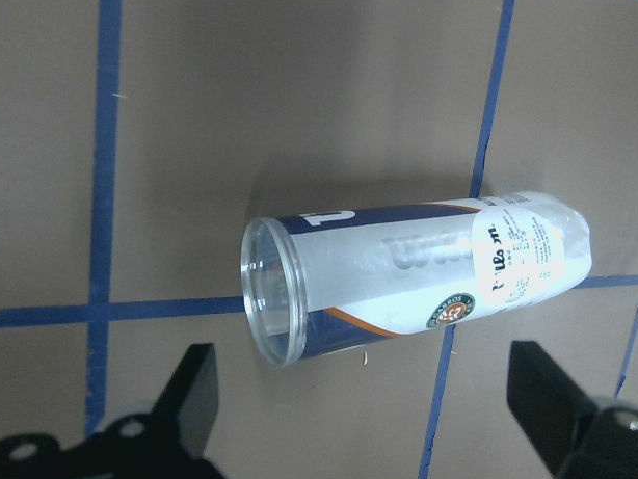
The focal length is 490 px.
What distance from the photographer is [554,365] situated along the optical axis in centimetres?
12.8

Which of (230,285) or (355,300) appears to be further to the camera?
(230,285)

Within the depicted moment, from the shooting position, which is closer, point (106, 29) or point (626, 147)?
point (106, 29)

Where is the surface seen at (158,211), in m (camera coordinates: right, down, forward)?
(-0.083, -0.015, 0.254)

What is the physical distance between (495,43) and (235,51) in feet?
0.58

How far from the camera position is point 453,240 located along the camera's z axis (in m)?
0.26

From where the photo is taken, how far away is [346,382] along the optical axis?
1.099 ft

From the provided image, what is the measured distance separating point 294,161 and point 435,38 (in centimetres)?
12.0

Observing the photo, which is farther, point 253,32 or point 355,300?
point 253,32

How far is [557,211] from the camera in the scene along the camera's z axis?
0.30 meters

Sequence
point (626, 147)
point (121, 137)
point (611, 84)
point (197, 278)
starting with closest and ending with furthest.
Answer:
point (121, 137) → point (197, 278) → point (611, 84) → point (626, 147)

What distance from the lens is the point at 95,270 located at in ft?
0.81

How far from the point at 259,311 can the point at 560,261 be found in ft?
0.60

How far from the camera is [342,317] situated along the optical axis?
0.738 feet

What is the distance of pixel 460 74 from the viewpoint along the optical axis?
0.32m

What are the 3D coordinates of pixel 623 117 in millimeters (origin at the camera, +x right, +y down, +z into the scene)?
(251, -100, 394)

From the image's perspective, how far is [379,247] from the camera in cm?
23.7

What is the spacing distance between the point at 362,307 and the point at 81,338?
5.74 inches

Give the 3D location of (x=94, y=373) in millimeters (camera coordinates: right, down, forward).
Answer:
(-119, 71, 260)

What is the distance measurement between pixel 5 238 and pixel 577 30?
386 mm

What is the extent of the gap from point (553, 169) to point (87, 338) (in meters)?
0.34

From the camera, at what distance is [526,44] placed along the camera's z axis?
332 millimetres

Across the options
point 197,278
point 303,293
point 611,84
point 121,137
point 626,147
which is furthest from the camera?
point 626,147
